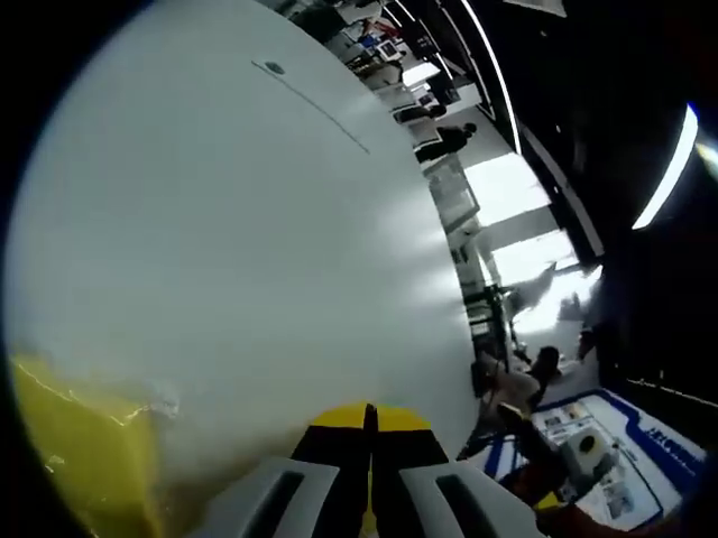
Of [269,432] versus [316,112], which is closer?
[269,432]

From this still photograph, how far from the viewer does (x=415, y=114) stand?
83.92 inches

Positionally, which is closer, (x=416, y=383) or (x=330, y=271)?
(x=330, y=271)

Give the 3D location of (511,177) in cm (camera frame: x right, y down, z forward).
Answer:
(295.2, -241.3, 395.9)

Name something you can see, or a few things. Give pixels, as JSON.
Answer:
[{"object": "yellow block", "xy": [67, 448]}]

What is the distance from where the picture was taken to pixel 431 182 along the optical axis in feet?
3.68

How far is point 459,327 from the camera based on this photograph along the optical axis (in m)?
0.54

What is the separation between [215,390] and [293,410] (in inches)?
2.12

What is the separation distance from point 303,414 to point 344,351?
0.07 m

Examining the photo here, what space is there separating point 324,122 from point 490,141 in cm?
580.0

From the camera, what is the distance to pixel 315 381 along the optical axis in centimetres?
15.7

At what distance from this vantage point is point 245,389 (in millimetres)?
112

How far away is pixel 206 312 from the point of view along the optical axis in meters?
0.11

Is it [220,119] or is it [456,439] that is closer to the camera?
[220,119]

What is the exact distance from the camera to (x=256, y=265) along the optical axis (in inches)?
5.63

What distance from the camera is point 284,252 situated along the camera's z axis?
16.7cm

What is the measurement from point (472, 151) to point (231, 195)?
5.82 metres

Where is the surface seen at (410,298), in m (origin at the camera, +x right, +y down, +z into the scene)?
(0.055, 0.010, 0.334)
